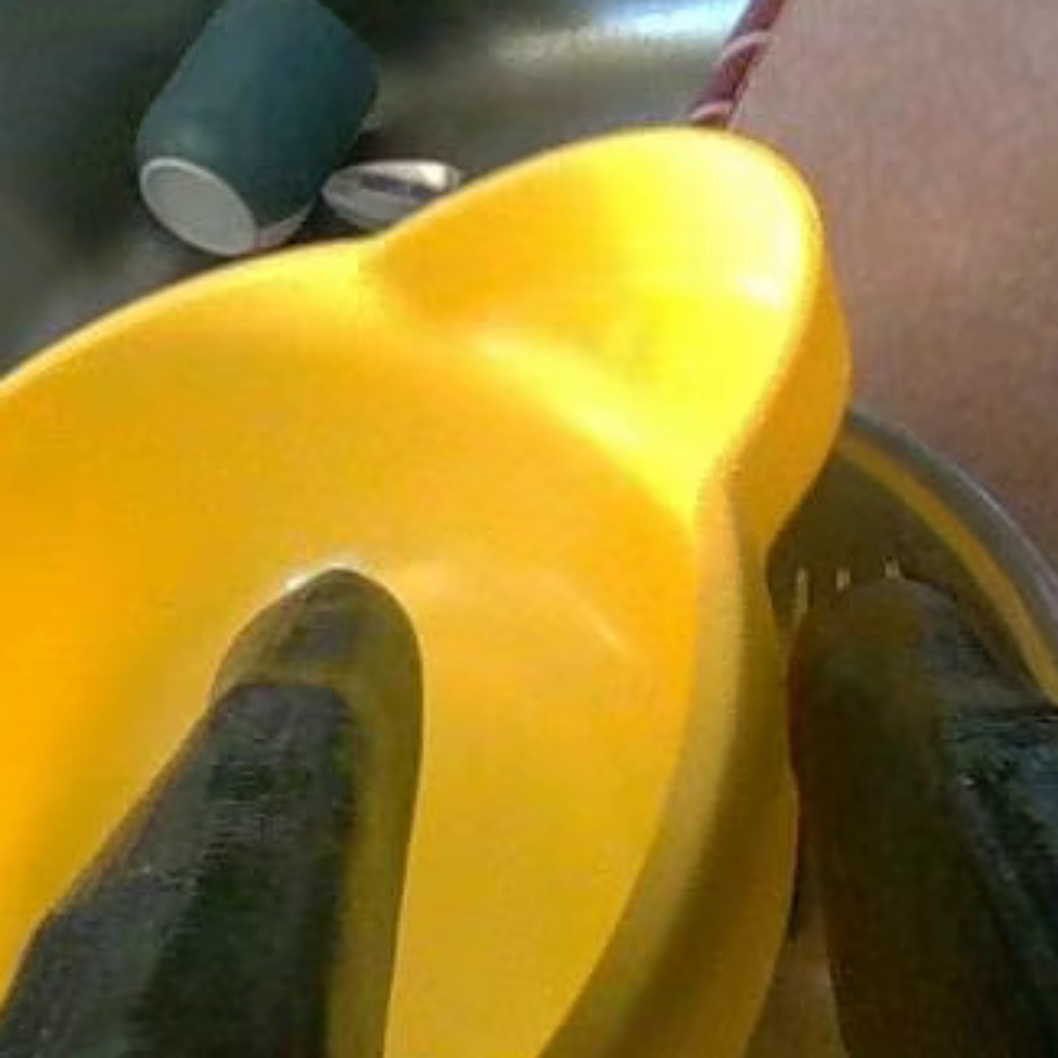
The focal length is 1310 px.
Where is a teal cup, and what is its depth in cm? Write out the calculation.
Pixel: (262, 112)
Endpoints: (177, 237), (327, 12)
Size in pixels = √((327 − 177)² + (237 − 12)²) = 270 px
True size ≈ 11.3 cm
Depth = focal length × true size / size in pixels = 1310 × 11.3 / 270 = 54.8 cm
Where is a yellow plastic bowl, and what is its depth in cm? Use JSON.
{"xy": [548, 405], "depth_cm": 14.6}
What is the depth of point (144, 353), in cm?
15.6
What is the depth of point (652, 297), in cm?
13.3
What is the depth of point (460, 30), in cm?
55.9
